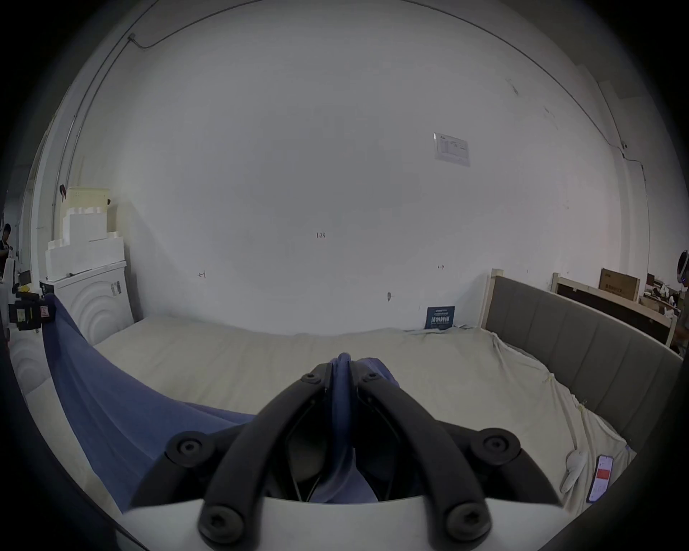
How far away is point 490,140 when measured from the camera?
2.775 ft

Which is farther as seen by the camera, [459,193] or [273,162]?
[459,193]

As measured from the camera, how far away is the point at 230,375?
570 millimetres

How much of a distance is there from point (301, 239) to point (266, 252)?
0.594ft

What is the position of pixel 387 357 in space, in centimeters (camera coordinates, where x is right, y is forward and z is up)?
(16.7, 75.0, -31.7)

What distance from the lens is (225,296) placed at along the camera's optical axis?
94.0cm

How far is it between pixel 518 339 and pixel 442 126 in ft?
3.729

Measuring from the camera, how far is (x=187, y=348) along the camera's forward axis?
66.2 cm

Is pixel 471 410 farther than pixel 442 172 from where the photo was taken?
No

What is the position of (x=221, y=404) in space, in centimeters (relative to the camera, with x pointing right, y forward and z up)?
(-34.9, 43.3, -36.4)

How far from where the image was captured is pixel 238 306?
3.129ft

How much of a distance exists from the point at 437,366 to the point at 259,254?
0.902 m

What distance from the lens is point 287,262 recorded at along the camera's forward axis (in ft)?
3.047

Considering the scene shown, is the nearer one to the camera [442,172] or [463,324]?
[442,172]

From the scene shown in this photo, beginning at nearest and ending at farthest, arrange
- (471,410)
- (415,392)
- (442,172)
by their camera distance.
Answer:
1. (471,410)
2. (415,392)
3. (442,172)

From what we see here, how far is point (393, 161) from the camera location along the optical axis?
0.862 metres

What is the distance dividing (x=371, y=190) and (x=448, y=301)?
27.87 inches

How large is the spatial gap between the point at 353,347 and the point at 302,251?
1.592 ft

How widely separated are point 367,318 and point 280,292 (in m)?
0.449

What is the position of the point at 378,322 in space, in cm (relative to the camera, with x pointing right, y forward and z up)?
(17.1, 101.4, -23.7)

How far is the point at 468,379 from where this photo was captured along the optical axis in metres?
0.563

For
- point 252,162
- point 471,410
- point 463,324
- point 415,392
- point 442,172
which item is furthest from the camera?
point 463,324

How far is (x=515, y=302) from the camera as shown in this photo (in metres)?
0.739
